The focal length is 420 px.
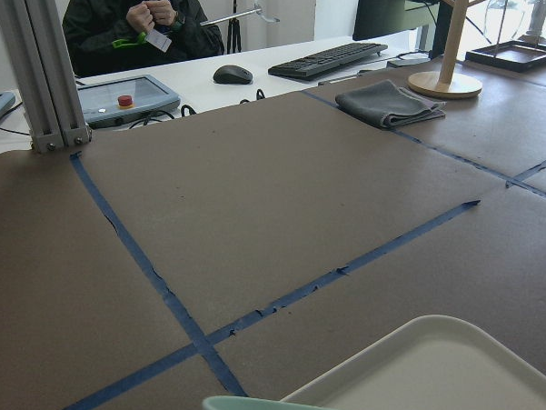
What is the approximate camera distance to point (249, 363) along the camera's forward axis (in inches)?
10.87

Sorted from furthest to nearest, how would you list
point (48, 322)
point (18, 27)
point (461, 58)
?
point (461, 58), point (18, 27), point (48, 322)

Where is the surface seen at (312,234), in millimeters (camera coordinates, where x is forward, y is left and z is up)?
(394, -37, -27)

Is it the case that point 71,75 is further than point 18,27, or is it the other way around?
point 71,75

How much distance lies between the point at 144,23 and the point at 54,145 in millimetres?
1125

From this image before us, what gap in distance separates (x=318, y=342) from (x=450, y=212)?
21.7 centimetres

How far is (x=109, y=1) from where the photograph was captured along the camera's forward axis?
149.7 cm

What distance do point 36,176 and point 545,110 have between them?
738 mm

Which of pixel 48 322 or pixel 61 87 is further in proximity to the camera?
pixel 61 87

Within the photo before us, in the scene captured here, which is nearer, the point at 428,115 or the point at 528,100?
the point at 428,115

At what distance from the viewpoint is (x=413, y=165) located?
1.674ft

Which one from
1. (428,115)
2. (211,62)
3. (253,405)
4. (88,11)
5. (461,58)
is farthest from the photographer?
(88,11)

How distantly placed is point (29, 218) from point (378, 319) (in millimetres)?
342

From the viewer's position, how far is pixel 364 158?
0.53m

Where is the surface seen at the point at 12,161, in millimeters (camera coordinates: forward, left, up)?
(515, 319, 53)

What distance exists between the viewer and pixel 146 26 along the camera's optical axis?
4.899 feet

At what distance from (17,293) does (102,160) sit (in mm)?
227

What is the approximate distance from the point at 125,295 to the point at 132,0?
150.8 cm

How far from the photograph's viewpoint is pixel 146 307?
1.039 feet

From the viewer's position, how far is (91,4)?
1476 millimetres

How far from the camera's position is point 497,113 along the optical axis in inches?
25.91

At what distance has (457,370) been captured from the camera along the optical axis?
271 mm

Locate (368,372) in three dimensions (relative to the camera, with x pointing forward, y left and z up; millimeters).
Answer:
(269, -61, -107)
